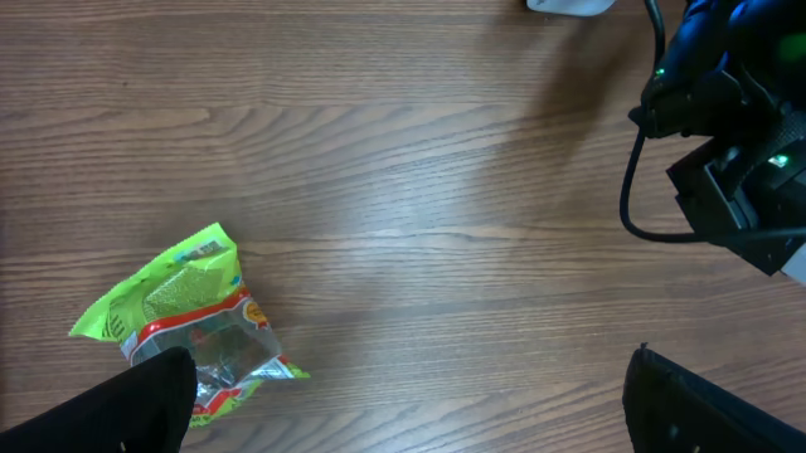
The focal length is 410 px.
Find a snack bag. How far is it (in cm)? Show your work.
Location: (183, 306)
Endpoints: (141, 268), (221, 414)
Size in pixels = sqrt((221 - 141)^2 + (414 - 268)^2) = 166 px
Actual size ≈ 12.8 cm
Depth = focal length * actual size / size in pixels = 410 * 12.8 / 166 = 31.6 cm
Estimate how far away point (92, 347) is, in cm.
34.4
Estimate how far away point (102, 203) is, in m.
0.350
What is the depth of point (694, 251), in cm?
43.4
